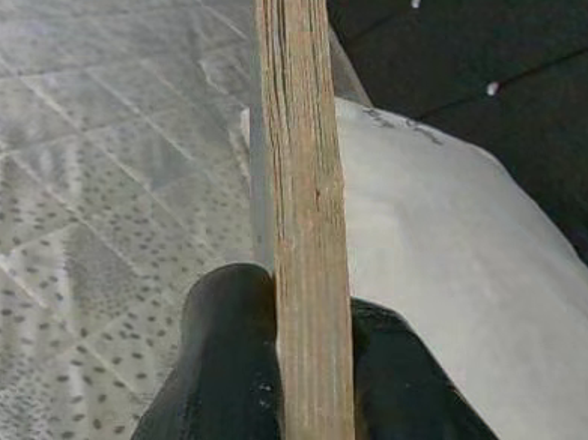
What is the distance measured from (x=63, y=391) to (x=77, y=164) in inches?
10.27

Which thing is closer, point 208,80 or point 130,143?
point 130,143

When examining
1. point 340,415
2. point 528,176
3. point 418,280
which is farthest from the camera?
point 528,176

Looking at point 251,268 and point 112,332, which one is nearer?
point 251,268

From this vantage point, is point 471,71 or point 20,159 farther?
point 471,71

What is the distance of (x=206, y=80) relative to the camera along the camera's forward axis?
873mm

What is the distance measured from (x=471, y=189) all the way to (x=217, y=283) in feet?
1.938

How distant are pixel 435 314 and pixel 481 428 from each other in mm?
450

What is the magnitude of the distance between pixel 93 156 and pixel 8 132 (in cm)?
8.5

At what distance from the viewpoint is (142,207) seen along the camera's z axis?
61.3cm

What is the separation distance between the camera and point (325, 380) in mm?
69

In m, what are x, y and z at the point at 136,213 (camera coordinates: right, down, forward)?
(-0.157, -0.006, 0.600)

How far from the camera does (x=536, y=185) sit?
0.787 metres

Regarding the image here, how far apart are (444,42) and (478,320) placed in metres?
0.606

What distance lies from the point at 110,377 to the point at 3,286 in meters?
0.111

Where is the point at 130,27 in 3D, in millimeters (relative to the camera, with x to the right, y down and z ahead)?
(-231, -268, 867)

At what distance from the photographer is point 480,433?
64 millimetres

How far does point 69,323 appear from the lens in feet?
1.536

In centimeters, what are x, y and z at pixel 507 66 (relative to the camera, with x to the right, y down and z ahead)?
(28.7, -20.6, 86.9)

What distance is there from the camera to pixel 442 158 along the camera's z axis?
2.252 ft

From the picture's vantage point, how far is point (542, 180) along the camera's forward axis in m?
0.781

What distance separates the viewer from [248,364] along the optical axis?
0.219 ft

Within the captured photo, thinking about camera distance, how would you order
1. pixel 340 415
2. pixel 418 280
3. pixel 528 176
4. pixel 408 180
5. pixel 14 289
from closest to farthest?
pixel 340 415 → pixel 14 289 → pixel 418 280 → pixel 408 180 → pixel 528 176
